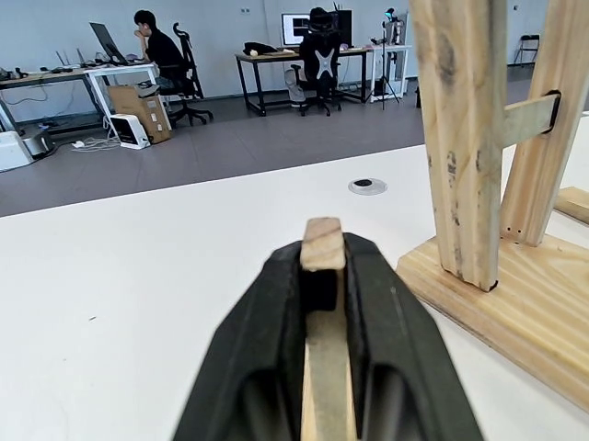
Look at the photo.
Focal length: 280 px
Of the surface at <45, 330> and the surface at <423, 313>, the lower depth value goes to the surface at <423, 313>.
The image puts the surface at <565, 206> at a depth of 31.5 cm.
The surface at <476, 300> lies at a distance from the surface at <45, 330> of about 32.5 cm.
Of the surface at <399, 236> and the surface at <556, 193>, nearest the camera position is the surface at <556, 193>.
